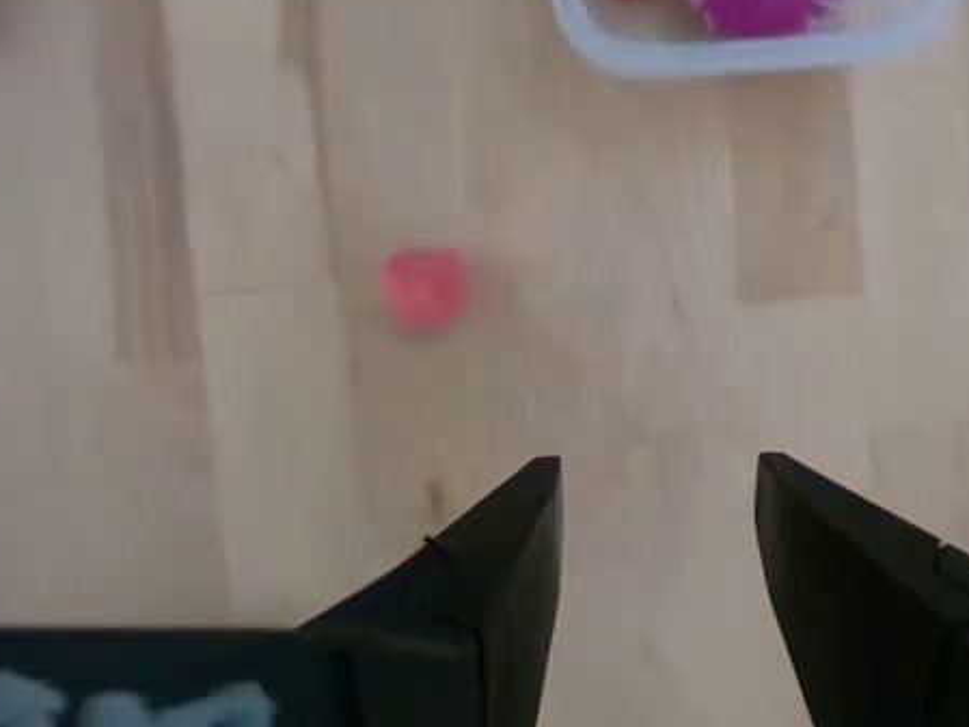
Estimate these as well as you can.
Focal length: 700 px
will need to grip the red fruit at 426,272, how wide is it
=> 28 mm.
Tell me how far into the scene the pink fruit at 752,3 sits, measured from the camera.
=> 213 mm.
